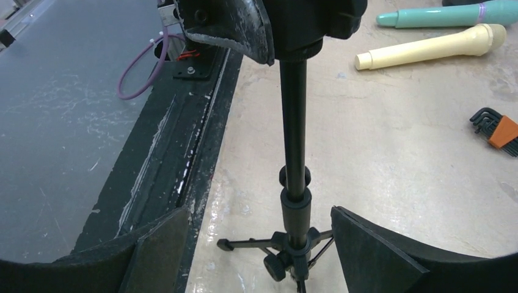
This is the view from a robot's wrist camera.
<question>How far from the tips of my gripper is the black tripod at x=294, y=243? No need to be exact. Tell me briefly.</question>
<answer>Close to 7 centimetres.</answer>
